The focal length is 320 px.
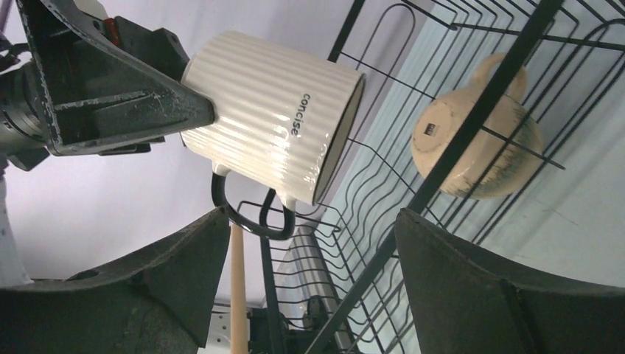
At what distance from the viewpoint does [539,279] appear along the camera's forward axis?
6.9cm

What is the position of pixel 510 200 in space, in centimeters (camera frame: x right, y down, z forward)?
(19.7, 2.3, 31.8)

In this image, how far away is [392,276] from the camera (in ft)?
1.442

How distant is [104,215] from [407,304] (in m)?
0.617

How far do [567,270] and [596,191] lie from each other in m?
0.069

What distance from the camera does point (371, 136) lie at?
598 millimetres

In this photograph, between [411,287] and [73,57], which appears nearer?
[411,287]

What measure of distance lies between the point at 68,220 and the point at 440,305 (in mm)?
770

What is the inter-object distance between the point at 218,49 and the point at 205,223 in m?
0.108

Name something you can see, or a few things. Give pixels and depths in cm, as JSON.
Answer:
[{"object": "ribbed cream mug", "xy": [265, 110], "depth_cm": 16.7}]

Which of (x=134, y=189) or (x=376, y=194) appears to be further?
(x=134, y=189)

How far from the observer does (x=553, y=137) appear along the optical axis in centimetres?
29.9

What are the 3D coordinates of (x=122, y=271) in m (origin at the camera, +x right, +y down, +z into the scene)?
(-0.047, 0.023, 0.076)

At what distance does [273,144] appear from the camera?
170mm

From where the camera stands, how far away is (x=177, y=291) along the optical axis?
91 millimetres

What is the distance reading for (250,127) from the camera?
0.558 feet

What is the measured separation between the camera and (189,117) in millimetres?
169

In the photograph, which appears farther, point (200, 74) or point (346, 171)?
point (346, 171)
